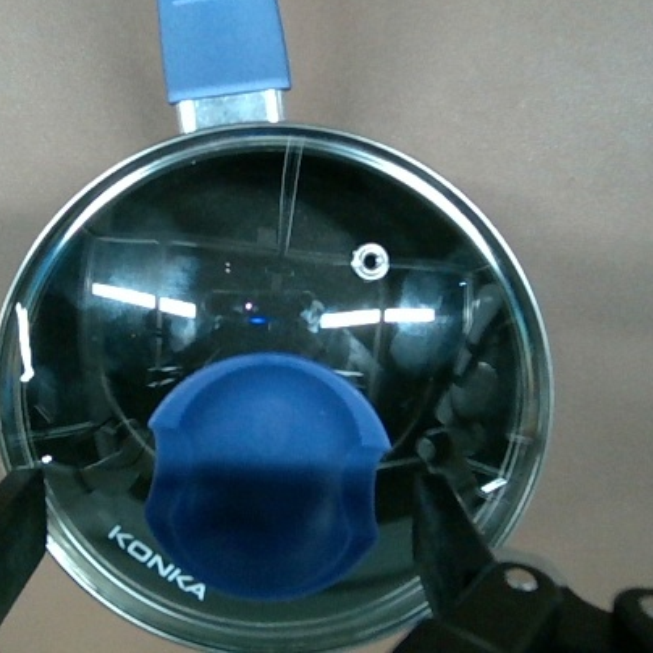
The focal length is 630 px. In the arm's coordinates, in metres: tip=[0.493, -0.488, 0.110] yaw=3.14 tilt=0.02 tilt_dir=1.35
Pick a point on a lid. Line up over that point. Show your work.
Lid: pixel (306, 244)
Going straight down, the gripper lands at: (230, 508)
Offset right in the picture ≈ 0.022 m
Offset up in the picture ≈ 0.067 m
Picture right, in the arm's axes = (cos(yaw), sin(yaw)) = (cos(3.14), sin(3.14)) = (-1.000, 0.002)
Picture up, in the arm's axes = (-sin(yaw), cos(yaw)) = (-0.002, -1.000)
Move = offset right × picture right + offset up × picture up = 0.022 × (-1.000, 0.002) + 0.067 × (-0.002, -1.000) = (-0.022, -0.067) m
Goal = tip + move = (0.493, -0.488) + (-0.022, -0.067) = (0.471, -0.555) m
Distance to move = √((-0.022)² + (-0.067)²) = 0.071 m
Already lined up (within 0.02 m)? 0.071 ≥ 0.02, so no
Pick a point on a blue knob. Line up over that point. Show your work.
Blue knob: pixel (270, 443)
Going straight down, the gripper lands at: (230, 508)
Offset right in the picture ≈ 0.011 m
Offset up in the picture ≈ 0.025 m
Picture right, in the arm's axes = (cos(yaw), sin(yaw)) = (cos(3.14), sin(3.14)) = (-1.000, 0.002)
Picture up, in the arm's axes = (-sin(yaw), cos(yaw)) = (-0.002, -1.000)
Move = offset right × picture right + offset up × picture up = 0.011 × (-1.000, 0.002) + 0.025 × (-0.002, -1.000) = (-0.011, -0.025) m
Goal = tip + move = (0.493, -0.488) + (-0.011, -0.025) = (0.482, -0.513) m
Distance to move = √((-0.011)² + (-0.025)²) = 0.027 m
Already lined up (within 0.02 m)? 0.027 ≥ 0.02, so no
